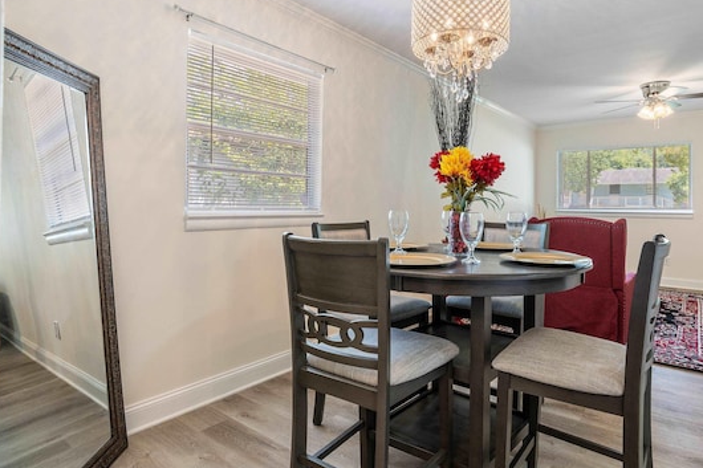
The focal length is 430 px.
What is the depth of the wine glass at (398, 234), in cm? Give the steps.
Edges: (399, 210), (397, 253)
Actual size ≈ 20.0 cm
Apparent size = √((399 - 397)² + (253 - 210)²) = 43 px
Depth = focal length × actual size / apparent size = 430 × 20.0 / 43 = 200.0 cm
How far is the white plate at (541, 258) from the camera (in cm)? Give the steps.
Edges: (501, 258), (591, 258)
Actual size ≈ 37.2 cm
Apparent size = 591 - 501 = 90 px
Depth = focal length × actual size / apparent size = 430 × 37.2 / 90 = 177.7 cm
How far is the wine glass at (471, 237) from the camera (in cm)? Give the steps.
Edges: (471, 211), (471, 264)
Actual size ≈ 21.9 cm
Apparent size = 264 - 211 = 53 px
Depth = focal length × actual size / apparent size = 430 × 21.9 / 53 = 177.7 cm
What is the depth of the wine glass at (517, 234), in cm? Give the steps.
Edges: (516, 211), (516, 252)
Actual size ≈ 18.8 cm
Apparent size = 252 - 211 = 41 px
Depth = focal length × actual size / apparent size = 430 × 18.8 / 41 = 197.2 cm
